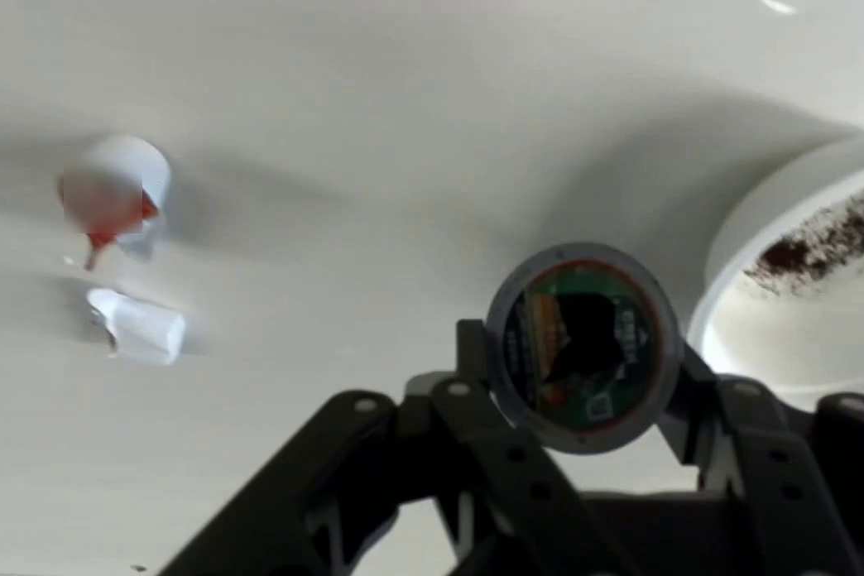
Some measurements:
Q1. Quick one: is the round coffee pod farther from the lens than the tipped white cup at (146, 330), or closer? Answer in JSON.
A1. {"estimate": "closer"}

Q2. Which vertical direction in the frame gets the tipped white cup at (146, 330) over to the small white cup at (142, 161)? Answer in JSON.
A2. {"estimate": "up"}

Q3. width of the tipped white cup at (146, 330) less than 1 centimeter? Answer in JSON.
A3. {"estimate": false}

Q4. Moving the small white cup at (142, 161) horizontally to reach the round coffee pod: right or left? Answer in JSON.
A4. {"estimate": "right"}

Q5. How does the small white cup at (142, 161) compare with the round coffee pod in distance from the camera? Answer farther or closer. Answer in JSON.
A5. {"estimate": "farther"}

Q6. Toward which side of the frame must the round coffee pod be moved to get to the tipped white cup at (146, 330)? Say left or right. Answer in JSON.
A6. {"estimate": "left"}

